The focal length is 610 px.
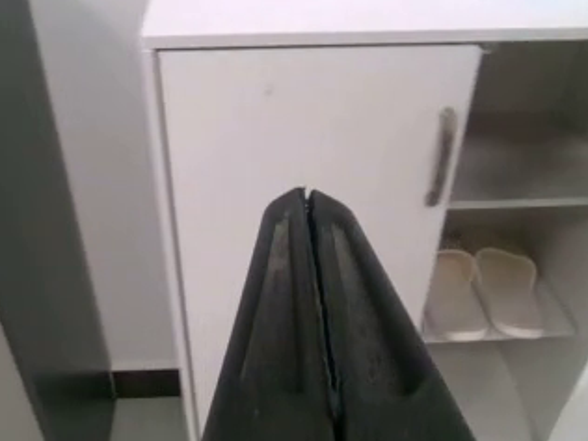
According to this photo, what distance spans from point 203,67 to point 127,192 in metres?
0.41

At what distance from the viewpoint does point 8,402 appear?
0.65 metres

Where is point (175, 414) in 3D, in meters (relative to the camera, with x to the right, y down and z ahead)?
(-0.202, 0.328, 1.016)

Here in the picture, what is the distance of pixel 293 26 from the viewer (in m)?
0.45

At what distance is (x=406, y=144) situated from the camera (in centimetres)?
49.4

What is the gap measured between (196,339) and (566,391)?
0.46 metres

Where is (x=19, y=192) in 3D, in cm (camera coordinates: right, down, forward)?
(-29.2, -3.0, 63.0)

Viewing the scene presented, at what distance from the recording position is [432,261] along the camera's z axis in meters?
0.56

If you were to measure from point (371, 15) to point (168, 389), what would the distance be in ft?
2.50

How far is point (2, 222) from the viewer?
0.58m

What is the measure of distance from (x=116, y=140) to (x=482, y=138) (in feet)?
1.48

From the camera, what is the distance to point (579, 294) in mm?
737

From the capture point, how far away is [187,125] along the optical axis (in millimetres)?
468

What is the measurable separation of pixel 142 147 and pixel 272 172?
0.34m

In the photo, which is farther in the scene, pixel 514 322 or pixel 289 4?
pixel 514 322

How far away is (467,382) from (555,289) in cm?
21.3

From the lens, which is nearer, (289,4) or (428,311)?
(289,4)

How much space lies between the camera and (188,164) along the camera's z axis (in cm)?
48.7

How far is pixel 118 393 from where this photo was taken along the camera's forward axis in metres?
1.02

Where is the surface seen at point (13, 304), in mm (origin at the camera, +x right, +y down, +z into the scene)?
(-287, 85, 604)

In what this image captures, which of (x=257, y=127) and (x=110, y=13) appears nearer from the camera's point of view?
(x=257, y=127)
